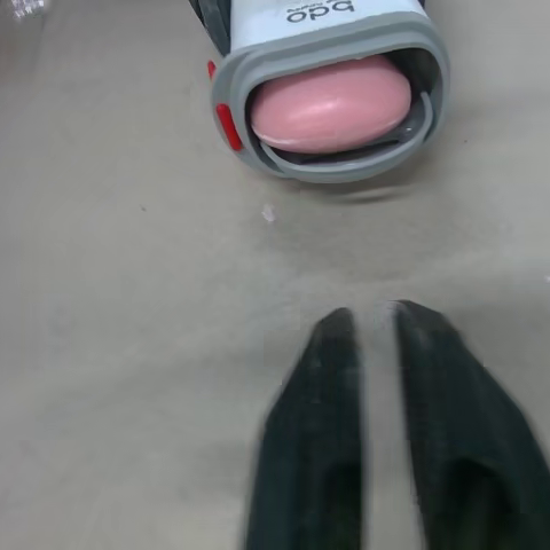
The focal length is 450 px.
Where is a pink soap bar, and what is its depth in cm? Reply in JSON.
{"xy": [332, 108], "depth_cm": 12.3}
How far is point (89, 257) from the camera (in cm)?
15.6
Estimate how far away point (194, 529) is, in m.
0.117
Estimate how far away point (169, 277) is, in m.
0.150
